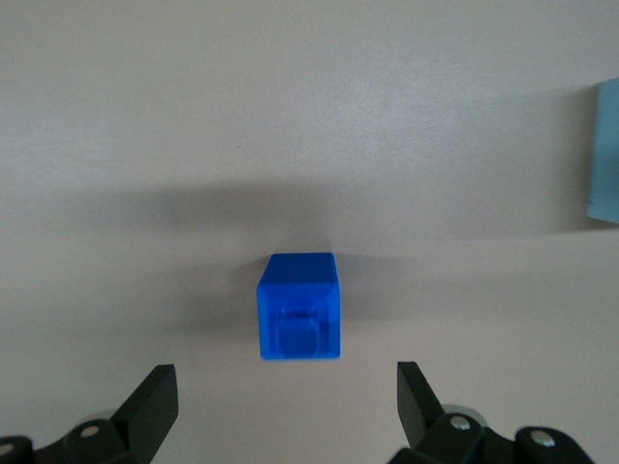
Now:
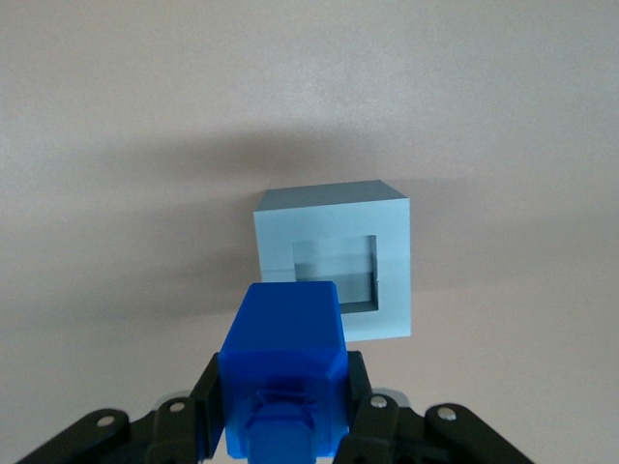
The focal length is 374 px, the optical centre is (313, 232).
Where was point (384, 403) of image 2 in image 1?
on the gripper
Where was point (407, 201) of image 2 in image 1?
out of view
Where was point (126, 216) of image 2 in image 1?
[428, 111]
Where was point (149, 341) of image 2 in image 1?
[422, 269]
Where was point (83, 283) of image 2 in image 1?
[362, 192]
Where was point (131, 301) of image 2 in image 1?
[412, 217]
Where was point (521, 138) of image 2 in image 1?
out of view
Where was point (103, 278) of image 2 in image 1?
[387, 187]
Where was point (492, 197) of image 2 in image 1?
out of view
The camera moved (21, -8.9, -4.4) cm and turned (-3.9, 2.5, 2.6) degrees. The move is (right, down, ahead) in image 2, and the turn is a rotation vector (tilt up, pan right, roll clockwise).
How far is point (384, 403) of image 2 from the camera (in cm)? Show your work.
In image 1: it moves with the camera, so can't triangulate
Estimated depth ≈ 10.4 cm
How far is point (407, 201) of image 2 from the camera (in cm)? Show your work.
In image 1: out of view, so can't triangulate
Estimated depth ≈ 21.6 cm
